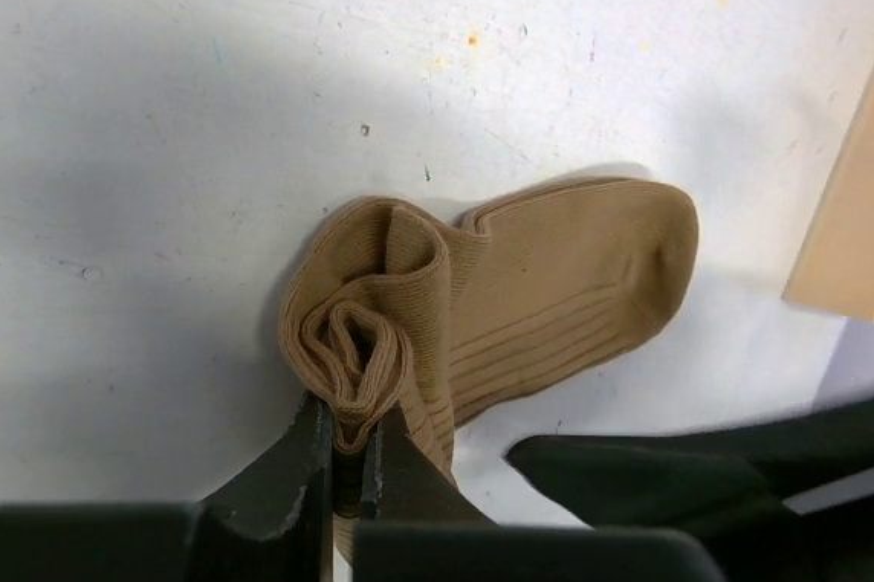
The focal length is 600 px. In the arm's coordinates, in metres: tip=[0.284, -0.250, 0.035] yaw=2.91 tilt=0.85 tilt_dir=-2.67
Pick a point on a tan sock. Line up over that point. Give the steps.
Tan sock: at (414, 312)
Going straight down, the gripper lands at: (304, 370)
Gap right in the image ~ 0.021 m
Gap up in the image ~ 0.018 m
Image right, in the arm's axes = (cos(yaw), sin(yaw)) = (cos(2.91), sin(2.91)) = (-0.973, 0.230)
Image up, in the arm's axes = (-sin(yaw), cos(yaw)) = (-0.230, -0.973)
Move = gap right * image right + gap up * image up = 0.021 * (-0.973, 0.230) + 0.018 * (-0.230, -0.973) = (-0.025, -0.013) m
Goal = tip + move = (0.284, -0.250) + (-0.025, -0.013) = (0.259, -0.263) m
Length of the move = sqrt((-0.025)**2 + (-0.013)**2) = 0.028 m
Lined up already (within 0.02 m)? 0.028 >= 0.02, so no
